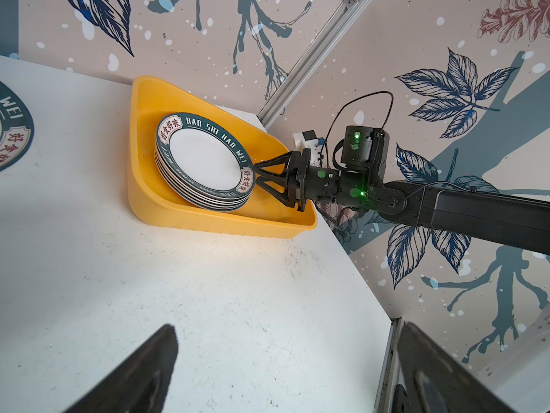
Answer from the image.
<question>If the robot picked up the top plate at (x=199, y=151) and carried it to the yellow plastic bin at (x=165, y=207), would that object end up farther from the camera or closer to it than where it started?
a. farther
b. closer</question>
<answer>b. closer</answer>
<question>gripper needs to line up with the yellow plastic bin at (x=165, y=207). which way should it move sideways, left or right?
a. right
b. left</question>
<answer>b. left</answer>
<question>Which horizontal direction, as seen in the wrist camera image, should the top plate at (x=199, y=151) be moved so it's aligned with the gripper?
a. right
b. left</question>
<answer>a. right</answer>
